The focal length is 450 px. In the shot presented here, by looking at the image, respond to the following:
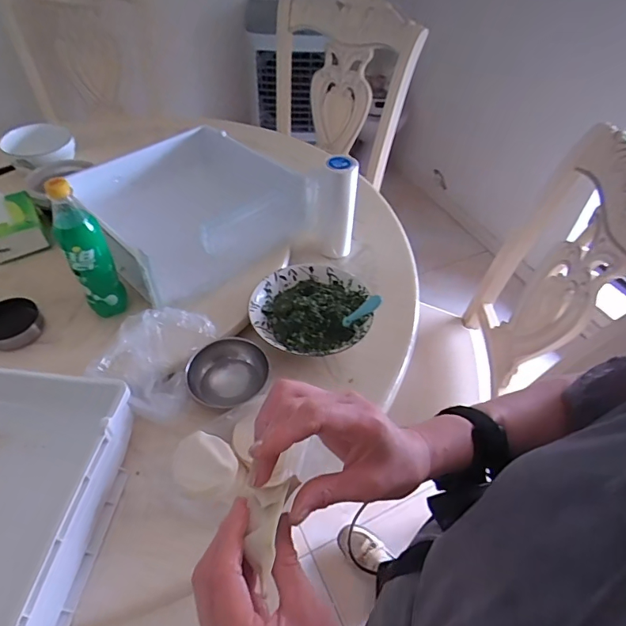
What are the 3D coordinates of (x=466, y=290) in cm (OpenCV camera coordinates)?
(55.7, -8.0, 161.8)

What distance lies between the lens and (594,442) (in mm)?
268

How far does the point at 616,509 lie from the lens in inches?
8.68

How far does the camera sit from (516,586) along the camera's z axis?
248mm

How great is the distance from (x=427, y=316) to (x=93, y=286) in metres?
0.759

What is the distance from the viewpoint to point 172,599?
0.543 metres

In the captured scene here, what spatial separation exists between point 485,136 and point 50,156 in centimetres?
129.0

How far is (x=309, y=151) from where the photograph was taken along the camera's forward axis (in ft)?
3.624

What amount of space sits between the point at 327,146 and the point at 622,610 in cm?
135.8

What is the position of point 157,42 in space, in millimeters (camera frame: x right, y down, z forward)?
(-512, -889, 1469)

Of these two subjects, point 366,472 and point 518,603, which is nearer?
point 518,603

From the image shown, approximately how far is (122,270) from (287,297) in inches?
11.96

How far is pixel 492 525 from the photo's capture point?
288 millimetres

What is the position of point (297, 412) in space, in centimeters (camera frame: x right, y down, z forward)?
(-1.0, 6.1, 27.4)

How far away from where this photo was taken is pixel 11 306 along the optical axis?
70.8 centimetres

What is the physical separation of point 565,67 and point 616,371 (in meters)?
1.156

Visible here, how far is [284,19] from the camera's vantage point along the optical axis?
1.234 metres

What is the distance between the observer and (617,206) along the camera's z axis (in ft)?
2.370

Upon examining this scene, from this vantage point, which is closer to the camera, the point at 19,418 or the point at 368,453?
the point at 368,453

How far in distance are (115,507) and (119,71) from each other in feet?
4.865

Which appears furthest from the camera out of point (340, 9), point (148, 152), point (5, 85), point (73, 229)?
point (5, 85)

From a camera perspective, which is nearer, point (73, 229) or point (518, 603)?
point (518, 603)

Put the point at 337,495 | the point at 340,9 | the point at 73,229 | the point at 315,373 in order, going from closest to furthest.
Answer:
1. the point at 337,495
2. the point at 73,229
3. the point at 315,373
4. the point at 340,9
